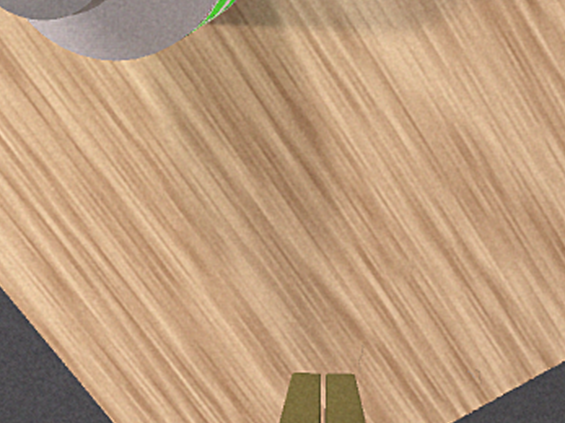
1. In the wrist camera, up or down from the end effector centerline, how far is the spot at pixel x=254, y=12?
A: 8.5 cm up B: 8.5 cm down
A
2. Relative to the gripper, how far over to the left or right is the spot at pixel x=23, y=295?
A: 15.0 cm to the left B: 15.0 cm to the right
A
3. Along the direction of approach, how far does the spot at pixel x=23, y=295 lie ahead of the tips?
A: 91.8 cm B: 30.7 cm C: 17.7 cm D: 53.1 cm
C
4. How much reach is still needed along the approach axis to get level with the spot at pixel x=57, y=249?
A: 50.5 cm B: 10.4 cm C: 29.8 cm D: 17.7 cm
D
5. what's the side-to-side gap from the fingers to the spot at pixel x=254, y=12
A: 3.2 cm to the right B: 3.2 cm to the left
B
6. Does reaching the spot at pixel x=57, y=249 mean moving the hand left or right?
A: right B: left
B
